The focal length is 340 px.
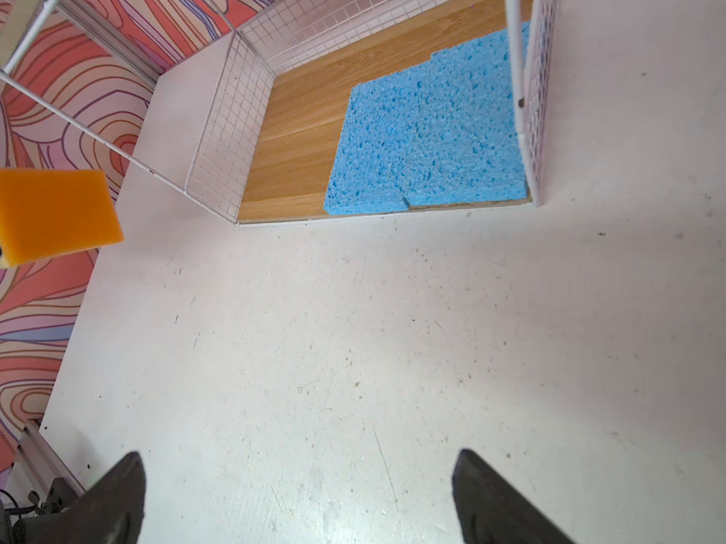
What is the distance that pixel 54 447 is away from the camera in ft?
1.49

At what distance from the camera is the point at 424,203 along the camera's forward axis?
0.905 ft

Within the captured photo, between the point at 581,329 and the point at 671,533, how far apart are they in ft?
0.29

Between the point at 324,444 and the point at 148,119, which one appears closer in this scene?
the point at 324,444

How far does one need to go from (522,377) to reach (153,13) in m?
0.80

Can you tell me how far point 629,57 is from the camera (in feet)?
0.85

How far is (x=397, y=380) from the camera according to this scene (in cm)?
26.0

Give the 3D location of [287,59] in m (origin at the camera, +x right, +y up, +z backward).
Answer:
(-0.099, 0.254, -0.426)

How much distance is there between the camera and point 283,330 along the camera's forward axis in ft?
1.05

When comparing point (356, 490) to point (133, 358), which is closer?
point (356, 490)

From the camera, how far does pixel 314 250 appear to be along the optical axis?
33.1 centimetres

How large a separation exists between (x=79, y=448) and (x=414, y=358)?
507 millimetres

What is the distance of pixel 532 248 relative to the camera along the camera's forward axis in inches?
9.82

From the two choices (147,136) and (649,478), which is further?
(147,136)

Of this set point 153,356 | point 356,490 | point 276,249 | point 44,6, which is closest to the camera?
point 44,6

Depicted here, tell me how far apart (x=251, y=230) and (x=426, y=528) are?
11.95 inches

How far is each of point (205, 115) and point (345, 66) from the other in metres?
0.28

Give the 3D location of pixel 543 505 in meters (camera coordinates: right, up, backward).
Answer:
(0.094, -0.118, -0.207)

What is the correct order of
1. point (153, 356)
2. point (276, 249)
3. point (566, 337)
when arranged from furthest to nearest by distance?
1. point (153, 356)
2. point (276, 249)
3. point (566, 337)

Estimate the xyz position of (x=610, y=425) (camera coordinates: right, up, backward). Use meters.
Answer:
(0.124, -0.075, -0.207)

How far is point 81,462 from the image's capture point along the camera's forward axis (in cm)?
40.9

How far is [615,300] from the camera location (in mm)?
223

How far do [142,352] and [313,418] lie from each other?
0.29 metres
